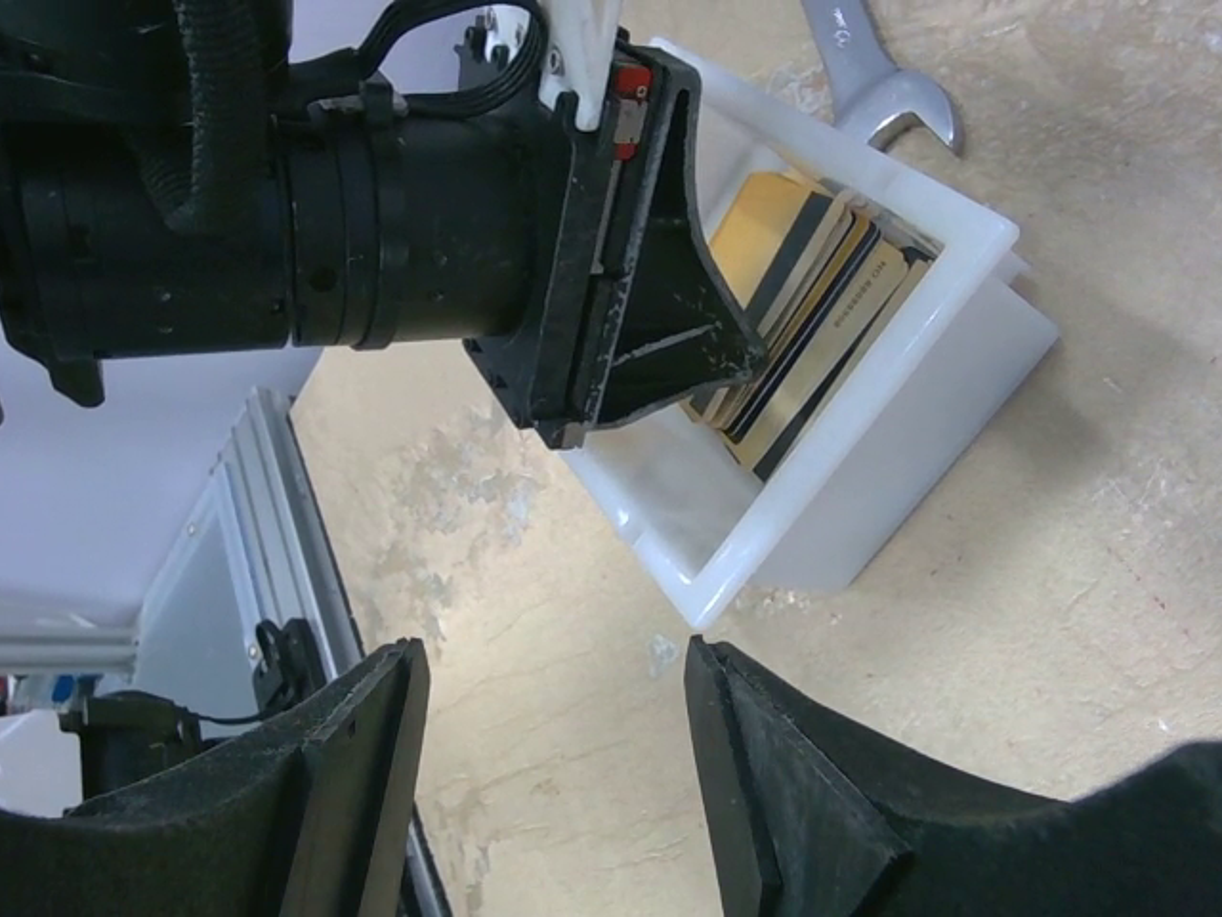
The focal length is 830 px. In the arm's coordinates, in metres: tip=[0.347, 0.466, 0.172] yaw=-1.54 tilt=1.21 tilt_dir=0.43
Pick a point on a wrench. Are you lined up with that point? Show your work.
Wrench: at (888, 96)
Going straight down, the gripper lands at: (919, 631)
Error right in the picture ≈ 0.009 m (measured parallel to the ground, though from here the point appears left of the landing spot)
Error up in the picture ≈ 0.177 m
Picture right, in the arm's axes = (cos(yaw), sin(yaw)) = (cos(-1.54), sin(-1.54)) = (0.031, -1.000)
Picture up, in the arm's axes = (-sin(yaw), cos(yaw)) = (1.000, 0.031)
Move = error right · picture right + error up · picture up = 0.009 · (0.031, -1.000) + 0.177 · (1.000, 0.031) = (0.177, -0.004) m
Target = tip + move = (0.347, 0.466) + (0.177, -0.004) = (0.524, 0.462) m
Length of the move = √(0.177² + (-0.004)²) = 0.177 m
Lined up (within 0.02 m)? 0.177 ≥ 0.02, so no
